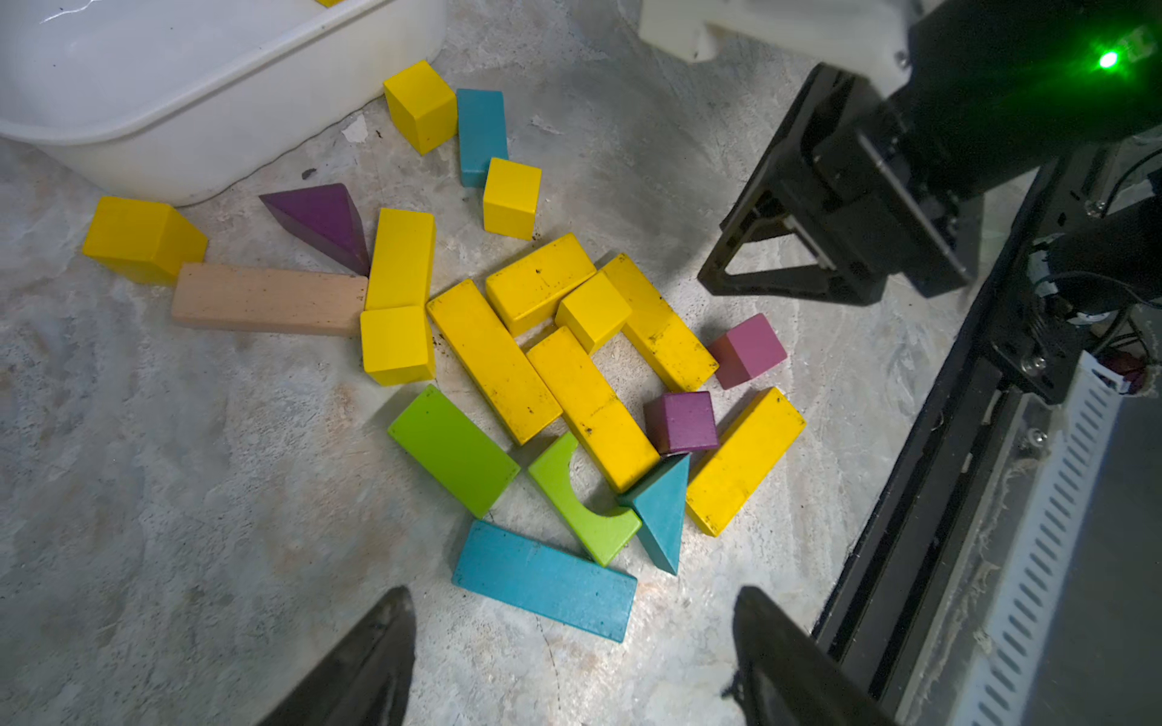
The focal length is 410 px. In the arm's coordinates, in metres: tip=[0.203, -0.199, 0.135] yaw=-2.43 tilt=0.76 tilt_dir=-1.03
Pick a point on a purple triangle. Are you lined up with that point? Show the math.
Purple triangle: at (316, 213)
Spot straight below the gripper: (538, 543)
Gap right in the image ≈ -0.119 m
Gap up in the image ≈ 0.154 m
Image right, in the arm's axes = (cos(yaw), sin(yaw)) = (cos(-2.43), sin(-2.43)) = (-0.757, -0.653)
Image up, in the arm's axes = (-sin(yaw), cos(yaw)) = (0.653, -0.757)
Move = gap right × image right + gap up × image up = -0.119 × (-0.757, -0.653) + 0.154 × (0.653, -0.757) = (0.191, -0.039) m
Target = tip + move = (0.203, -0.199) + (0.191, -0.039) = (0.394, -0.238) m
Distance to move = √(0.191² + (-0.039)²) = 0.195 m
Lined up (within 0.02 m)? 0.195 ≥ 0.02, so no
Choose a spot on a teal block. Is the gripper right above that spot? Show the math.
Teal block: at (510, 568)
Spot straight below the gripper: (538, 543)
Gap right in the image ≈ -0.013 m
Gap up in the image ≈ -0.011 m
Image right, in the arm's axes = (cos(yaw), sin(yaw)) = (cos(-2.43), sin(-2.43)) = (-0.757, -0.653)
Image up, in the arm's axes = (-sin(yaw), cos(yaw)) = (0.653, -0.757)
Move = gap right × image right + gap up × image up = -0.013 × (-0.757, -0.653) + (-0.011) × (0.653, -0.757) = (0.003, 0.017) m
Target = tip + move = (0.203, -0.199) + (0.003, 0.017) = (0.206, -0.182) m
Distance to move = √(0.003² + 0.017²) = 0.017 m
Lined up (within 0.02 m)? 0.017 < 0.02, so yes
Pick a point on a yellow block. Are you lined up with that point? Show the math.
Yellow block: at (764, 429)
Spot straight below the gripper: (538, 543)
Gap right in the image ≈ 0.133 m
Gap up in the image ≈ 0.056 m
Image right, in the arm's axes = (cos(yaw), sin(yaw)) = (cos(-2.43), sin(-2.43)) = (-0.757, -0.653)
Image up, in the arm's axes = (-sin(yaw), cos(yaw)) = (0.653, -0.757)
Move = gap right × image right + gap up × image up = 0.133 × (-0.757, -0.653) + 0.056 × (0.653, -0.757) = (-0.064, -0.129) m
Target = tip + move = (0.203, -0.199) + (-0.064, -0.129) = (0.139, -0.328) m
Distance to move = √((-0.064)² + (-0.129)²) = 0.144 m
Lined up (within 0.02 m)? 0.144 ≥ 0.02, so no
